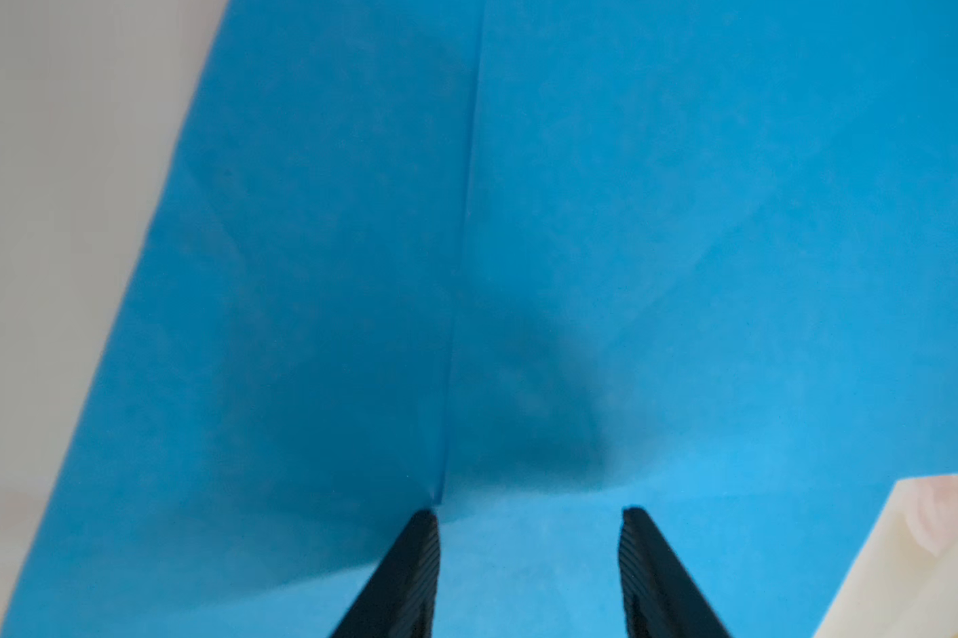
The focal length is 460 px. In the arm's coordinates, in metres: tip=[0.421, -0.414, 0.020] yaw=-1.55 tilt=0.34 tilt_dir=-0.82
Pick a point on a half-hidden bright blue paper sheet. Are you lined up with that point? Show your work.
Half-hidden bright blue paper sheet: at (252, 465)
Going straight down, the gripper lands at: (529, 517)
Offset right in the picture ≈ -0.051 m
Offset up in the picture ≈ 0.022 m
Picture right, in the arm's axes = (cos(yaw), sin(yaw)) = (cos(-1.55), sin(-1.55)) = (0.021, -1.000)
Picture up, in the arm's axes = (-sin(yaw), cos(yaw)) = (1.000, 0.021)
Move = offset right · picture right + offset up · picture up = -0.051 · (0.021, -1.000) + 0.022 · (1.000, 0.021) = (0.021, 0.051) m
Goal = tip + move = (0.421, -0.414) + (0.021, 0.051) = (0.442, -0.363) m
Length of the move = √(0.021² + 0.051²) = 0.055 m
Lined up (within 0.02 m)? 0.055 ≥ 0.02, so no
